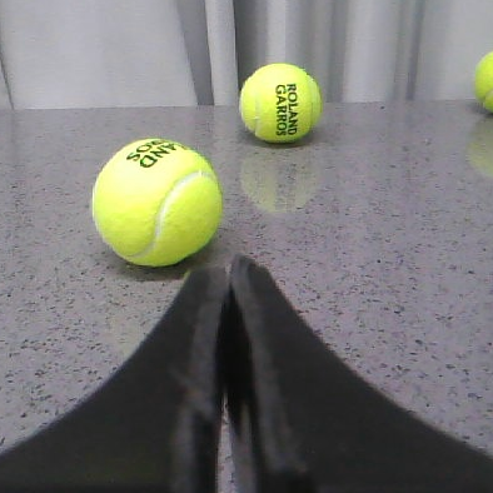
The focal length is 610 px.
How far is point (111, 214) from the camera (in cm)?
30.8
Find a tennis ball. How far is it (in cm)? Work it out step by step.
Location: (157, 198)
Opposite edges: (100, 233), (211, 169)
Size in the image = √((211 - 100)² + (233 - 169)²) = 128 px
Physical size ≈ 6.6 cm
Distance from the camera = focal length × physical size / size in the image = 610 × 6.6 / 128 = 31.5 cm
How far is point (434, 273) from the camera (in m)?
0.320
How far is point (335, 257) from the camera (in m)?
0.341
